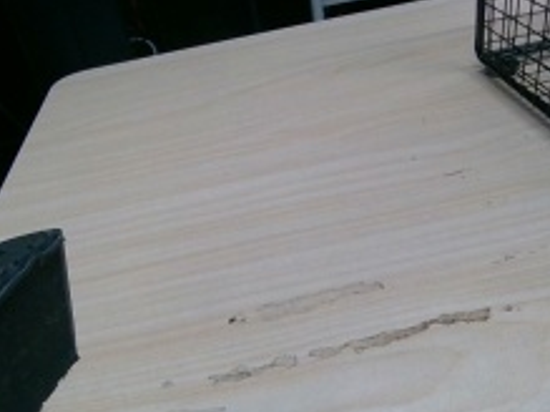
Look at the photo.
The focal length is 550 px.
At what distance from the camera does the spot at (337, 275) appear? In cm, please. Answer in JSON.
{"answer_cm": 20.9}

How far is the spot at (541, 119) from where the picture was taken? In cm, please. Answer in JSON.
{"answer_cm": 27.5}

Which is the more distant of the spot at (526, 325) and the spot at (177, 310)? Answer in JSON.
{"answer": "spot at (177, 310)"}

Give me the depth of the spot at (292, 187). In cm, please. Answer in JSON.
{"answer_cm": 26.5}

From this vantage point, how far off is the spot at (438, 99)? In cm, please. Answer in JSON.
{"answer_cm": 31.0}

Range to the spot at (418, 159)? In cm, please. Answer in JSON.
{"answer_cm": 26.5}

